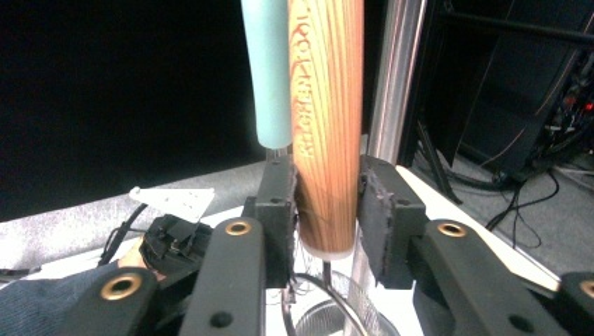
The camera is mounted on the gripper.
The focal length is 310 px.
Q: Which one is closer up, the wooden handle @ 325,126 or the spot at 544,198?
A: the wooden handle @ 325,126
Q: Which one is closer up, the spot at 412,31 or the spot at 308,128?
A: the spot at 308,128
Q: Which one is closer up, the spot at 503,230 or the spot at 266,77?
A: the spot at 266,77
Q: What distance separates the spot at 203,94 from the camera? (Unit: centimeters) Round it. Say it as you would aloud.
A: one hundred nineteen centimetres
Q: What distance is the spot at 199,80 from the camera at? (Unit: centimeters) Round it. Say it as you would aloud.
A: one hundred fifteen centimetres
